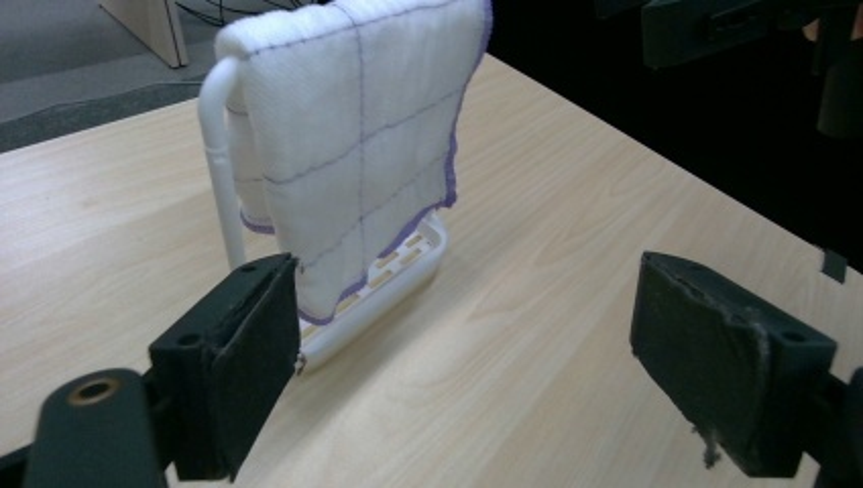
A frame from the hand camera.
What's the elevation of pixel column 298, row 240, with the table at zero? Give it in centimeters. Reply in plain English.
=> Relative to the table, the height of pixel column 298, row 240 is 12.5 centimeters.
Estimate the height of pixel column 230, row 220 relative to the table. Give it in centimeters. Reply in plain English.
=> Measured up from the table, pixel column 230, row 220 is at 13.0 centimeters.
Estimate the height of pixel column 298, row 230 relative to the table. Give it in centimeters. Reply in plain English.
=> Pixel column 298, row 230 is 13.0 centimeters above the table.
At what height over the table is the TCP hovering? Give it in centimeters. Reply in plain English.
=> The tool tip's height over the table is 18.0 centimeters.
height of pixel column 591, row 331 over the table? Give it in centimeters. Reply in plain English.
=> Measured up from the table, pixel column 591, row 331 is at 0.0 centimeters.
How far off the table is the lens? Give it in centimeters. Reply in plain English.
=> The camera is 26.7 centimeters above the table.
